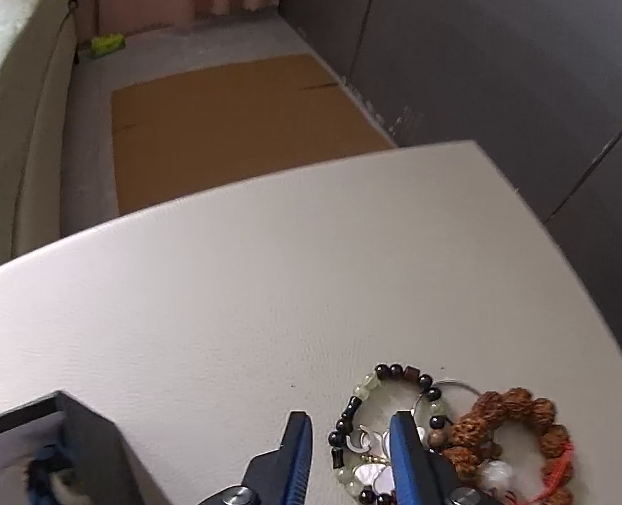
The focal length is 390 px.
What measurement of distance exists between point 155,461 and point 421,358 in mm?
138

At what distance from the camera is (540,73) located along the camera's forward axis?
515 mm

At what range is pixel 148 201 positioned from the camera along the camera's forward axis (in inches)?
30.77

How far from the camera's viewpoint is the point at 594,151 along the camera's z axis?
463 mm

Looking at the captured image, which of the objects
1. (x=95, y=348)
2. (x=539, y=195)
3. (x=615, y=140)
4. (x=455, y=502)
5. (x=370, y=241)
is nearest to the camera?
(x=455, y=502)

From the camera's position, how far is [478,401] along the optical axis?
0.532 ft

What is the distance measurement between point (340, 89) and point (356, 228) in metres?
1.00

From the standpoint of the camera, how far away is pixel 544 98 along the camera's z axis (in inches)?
20.70

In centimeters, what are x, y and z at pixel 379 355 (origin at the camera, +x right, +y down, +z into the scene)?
(3.3, 5.0, 18.2)

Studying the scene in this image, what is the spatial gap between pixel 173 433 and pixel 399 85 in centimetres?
93.1

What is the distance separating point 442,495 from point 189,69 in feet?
4.25

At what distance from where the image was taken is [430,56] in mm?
750

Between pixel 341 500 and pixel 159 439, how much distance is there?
8.5 centimetres

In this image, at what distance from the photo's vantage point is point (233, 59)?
1153 millimetres

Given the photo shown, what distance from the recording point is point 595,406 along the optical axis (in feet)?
0.56

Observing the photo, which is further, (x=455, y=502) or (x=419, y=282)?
(x=419, y=282)

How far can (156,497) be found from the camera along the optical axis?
0.13m

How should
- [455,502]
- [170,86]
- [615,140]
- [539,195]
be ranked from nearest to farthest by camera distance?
[455,502]
[615,140]
[539,195]
[170,86]

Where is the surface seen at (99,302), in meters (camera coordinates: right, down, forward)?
(-0.112, 0.021, 0.181)

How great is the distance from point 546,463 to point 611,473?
0.06 metres

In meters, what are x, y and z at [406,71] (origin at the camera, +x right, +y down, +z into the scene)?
(0.214, -0.443, 0.840)

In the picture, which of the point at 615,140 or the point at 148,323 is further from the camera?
the point at 615,140

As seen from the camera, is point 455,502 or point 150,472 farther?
point 150,472
